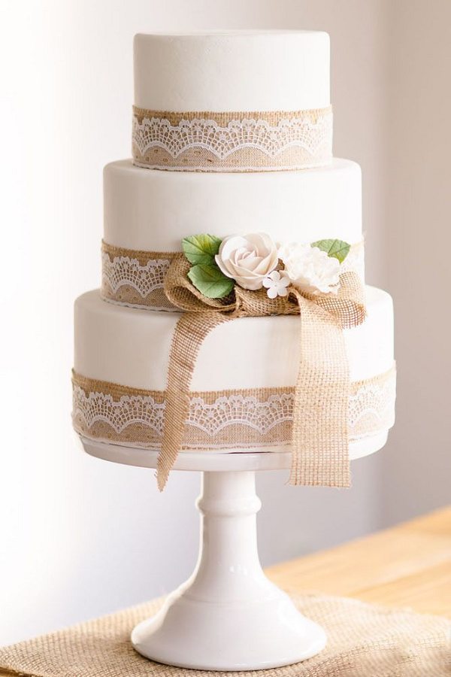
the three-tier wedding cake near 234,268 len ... 1.1ft.
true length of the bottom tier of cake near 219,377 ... 0.8ft.
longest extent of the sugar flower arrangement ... 0.4ft.
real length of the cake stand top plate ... 0.8ft.
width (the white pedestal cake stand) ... 0.9ft.
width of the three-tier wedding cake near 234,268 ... 0.8ft.
